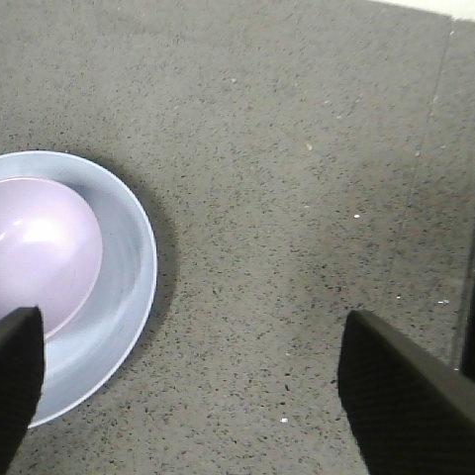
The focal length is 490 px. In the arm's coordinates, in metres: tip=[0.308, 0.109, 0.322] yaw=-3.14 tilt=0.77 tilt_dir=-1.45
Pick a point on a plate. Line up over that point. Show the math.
Plate: pixel (92, 345)
Spot straight below the gripper: (229, 402)
Gap right in the picture ~ -0.104 m
Gap up in the picture ~ 0.039 m
Picture right, in the arm's axes = (cos(yaw), sin(yaw)) = (cos(-3.14), sin(-3.14)) = (-1.000, -0.002)
Picture up, in the arm's axes = (-sin(yaw), cos(yaw)) = (0.002, -1.000)
Move = gap right * picture right + gap up * picture up = -0.104 * (-1.000, -0.002) + 0.039 * (0.002, -1.000) = (0.104, -0.039) m
Target = tip + move = (0.308, 0.109) + (0.104, -0.039) = (0.412, 0.070) m
Length of the move = sqrt(0.104**2 + (-0.039)**2) = 0.111 m
Lined up before moving (within 0.02 m)? 0.111 >= 0.02, so no
